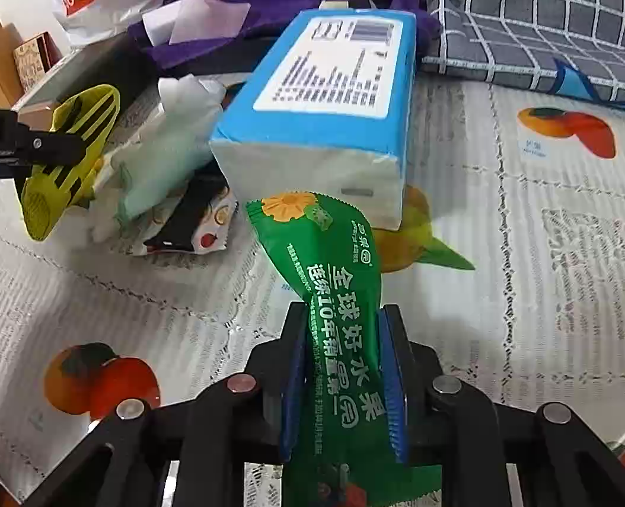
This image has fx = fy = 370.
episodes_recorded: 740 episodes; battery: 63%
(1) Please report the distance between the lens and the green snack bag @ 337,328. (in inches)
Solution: 4.2 inches
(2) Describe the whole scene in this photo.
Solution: A black two-fingered gripper is at the bottom of the view, with a green packet printed with white Chinese characters between its fingers. Behind it, a blue and white box, a small snack-like packet, crumpled plastic and a yellow-green striped item lie on a light cloth printed with text and fruit. A grey and white checked fabric and some purple material are at the back.
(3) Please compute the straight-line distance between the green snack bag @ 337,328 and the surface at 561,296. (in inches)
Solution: 4.7 inches
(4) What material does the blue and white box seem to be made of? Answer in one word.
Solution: Cardboard
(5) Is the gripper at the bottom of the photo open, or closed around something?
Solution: Closed around a green packet
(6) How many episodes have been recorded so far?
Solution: So far, 740 episodes have been recorded.
